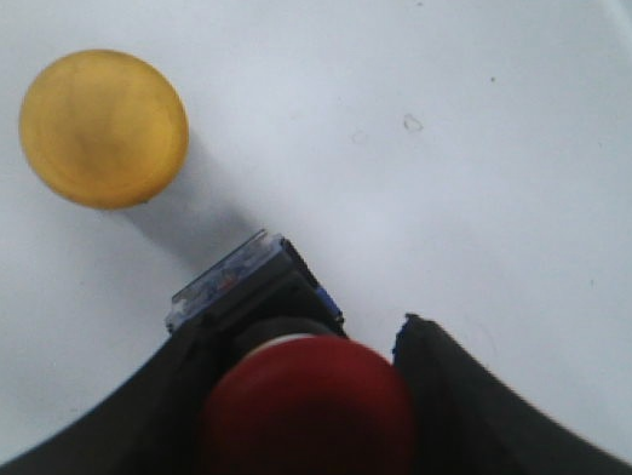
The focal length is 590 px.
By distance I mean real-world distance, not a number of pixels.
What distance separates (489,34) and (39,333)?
20.8 centimetres

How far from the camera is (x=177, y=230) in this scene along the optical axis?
0.721 feet

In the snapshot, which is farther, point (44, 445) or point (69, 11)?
point (69, 11)

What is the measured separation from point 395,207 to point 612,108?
0.110m

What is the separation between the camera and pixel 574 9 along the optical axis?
253 mm

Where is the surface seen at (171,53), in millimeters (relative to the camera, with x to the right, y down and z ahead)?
(-52, -66, 211)

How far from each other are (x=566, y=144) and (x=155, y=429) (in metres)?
0.230

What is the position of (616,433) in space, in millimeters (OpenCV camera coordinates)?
(144, 93, 291)

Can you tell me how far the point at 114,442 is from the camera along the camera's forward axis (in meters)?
0.076

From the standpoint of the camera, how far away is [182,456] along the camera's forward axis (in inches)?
3.85

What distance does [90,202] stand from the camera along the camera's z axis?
143 mm

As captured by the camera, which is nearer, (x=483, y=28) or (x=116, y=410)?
(x=116, y=410)

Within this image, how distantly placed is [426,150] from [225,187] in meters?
0.084

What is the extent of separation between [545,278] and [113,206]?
19.7cm

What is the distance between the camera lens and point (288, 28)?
22.1cm

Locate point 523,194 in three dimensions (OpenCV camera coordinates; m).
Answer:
(0.090, -0.019, 0.259)

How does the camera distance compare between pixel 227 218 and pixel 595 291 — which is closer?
pixel 227 218

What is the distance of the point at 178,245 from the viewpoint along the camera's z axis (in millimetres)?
221

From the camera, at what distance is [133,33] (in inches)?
8.13

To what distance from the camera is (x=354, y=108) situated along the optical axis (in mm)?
232

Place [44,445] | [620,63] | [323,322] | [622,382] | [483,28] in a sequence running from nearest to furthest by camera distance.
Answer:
[44,445] → [323,322] → [483,28] → [620,63] → [622,382]

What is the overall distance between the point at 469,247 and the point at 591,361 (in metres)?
0.086

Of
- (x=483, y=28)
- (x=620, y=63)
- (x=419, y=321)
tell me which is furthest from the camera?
(x=620, y=63)
